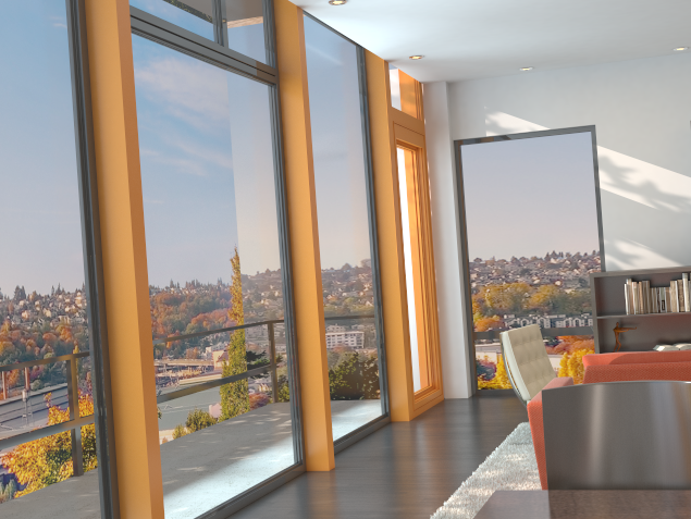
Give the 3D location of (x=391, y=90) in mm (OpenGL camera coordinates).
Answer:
(423, 1556, -8902)

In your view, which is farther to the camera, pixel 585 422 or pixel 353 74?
pixel 353 74

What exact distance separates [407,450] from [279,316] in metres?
1.47

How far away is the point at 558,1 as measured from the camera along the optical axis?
6837mm

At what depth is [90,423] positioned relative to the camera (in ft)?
14.3

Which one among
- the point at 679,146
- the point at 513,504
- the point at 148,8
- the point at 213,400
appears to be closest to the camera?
the point at 513,504

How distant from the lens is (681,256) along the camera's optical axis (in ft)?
29.3

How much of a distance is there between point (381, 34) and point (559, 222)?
2.97m

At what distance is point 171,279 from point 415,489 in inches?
76.8

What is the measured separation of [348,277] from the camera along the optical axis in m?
7.72

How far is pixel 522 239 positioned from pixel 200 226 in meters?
4.79

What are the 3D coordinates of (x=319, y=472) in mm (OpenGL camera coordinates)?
(-173, -1427, -6463)

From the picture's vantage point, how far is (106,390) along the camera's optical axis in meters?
4.44

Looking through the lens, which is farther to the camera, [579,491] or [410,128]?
[410,128]

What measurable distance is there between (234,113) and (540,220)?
4364 mm

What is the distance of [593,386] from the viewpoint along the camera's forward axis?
2649 mm

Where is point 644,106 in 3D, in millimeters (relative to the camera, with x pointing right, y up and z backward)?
(2830, 1452, -9017)

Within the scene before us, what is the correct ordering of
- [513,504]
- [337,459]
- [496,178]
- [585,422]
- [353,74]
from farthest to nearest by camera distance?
1. [496,178]
2. [353,74]
3. [337,459]
4. [585,422]
5. [513,504]

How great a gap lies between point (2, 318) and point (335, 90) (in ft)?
14.3

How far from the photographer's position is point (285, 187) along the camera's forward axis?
21.5 feet

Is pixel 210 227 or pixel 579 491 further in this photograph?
pixel 210 227

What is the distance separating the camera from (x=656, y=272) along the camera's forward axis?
8.35 meters

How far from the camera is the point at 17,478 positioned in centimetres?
389
